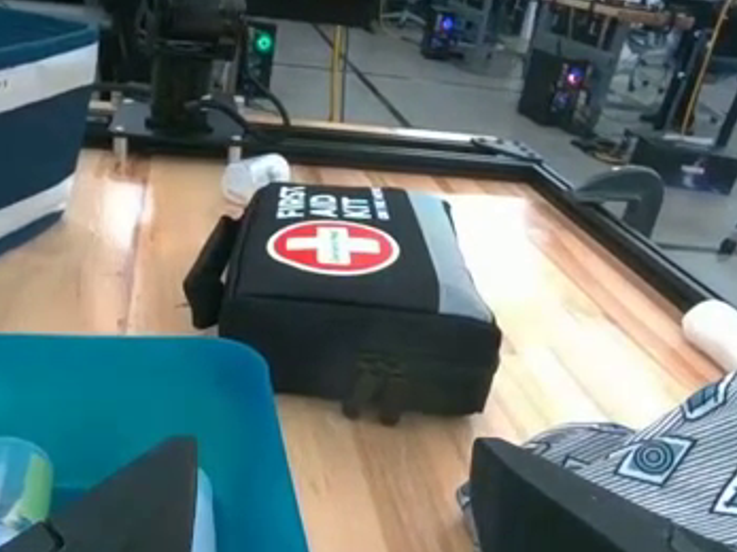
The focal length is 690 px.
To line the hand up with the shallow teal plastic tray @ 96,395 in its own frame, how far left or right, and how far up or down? Move 3.1 inches to the left and 2.2 inches down.
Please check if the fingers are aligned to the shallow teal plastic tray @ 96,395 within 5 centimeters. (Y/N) N.
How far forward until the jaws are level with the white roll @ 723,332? Approx. 11.9 inches.
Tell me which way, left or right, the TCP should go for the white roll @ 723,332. I'm going with right.
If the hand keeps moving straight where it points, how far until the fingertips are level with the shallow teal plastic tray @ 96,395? Something like 5.6 inches.
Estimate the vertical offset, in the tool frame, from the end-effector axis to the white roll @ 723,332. The TCP, moving up or down in gripper coordinates to center on the white roll @ 723,332, needs to go 3.4 inches down.
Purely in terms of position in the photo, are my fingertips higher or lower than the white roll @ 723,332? The fingertips are lower in the photo.
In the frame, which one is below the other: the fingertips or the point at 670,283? In the frame, the fingertips are below the point at 670,283.
